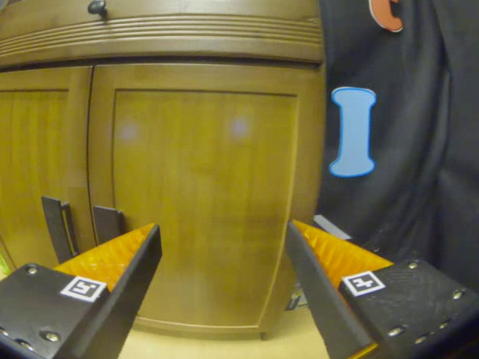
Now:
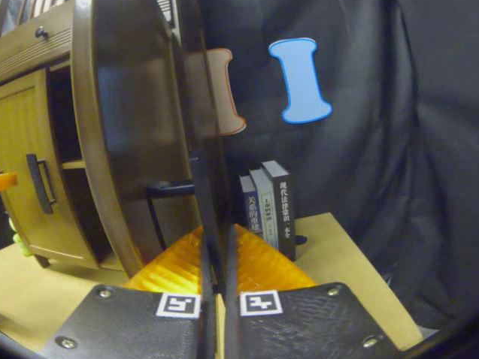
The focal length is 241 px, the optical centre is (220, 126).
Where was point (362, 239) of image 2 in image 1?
hidden
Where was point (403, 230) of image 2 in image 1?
hidden
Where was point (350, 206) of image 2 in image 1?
hidden
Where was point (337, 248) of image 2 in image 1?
hidden
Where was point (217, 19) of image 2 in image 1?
hidden
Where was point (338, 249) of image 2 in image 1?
hidden
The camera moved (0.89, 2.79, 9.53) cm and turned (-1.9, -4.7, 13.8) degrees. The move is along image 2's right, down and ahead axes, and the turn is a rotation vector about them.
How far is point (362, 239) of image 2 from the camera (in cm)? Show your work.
In image 1: hidden, so can't triangulate
Depth by eye ≈ 75.2 cm
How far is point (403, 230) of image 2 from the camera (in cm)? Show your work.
In image 1: hidden, so can't triangulate
Depth by eye ≈ 70.4 cm
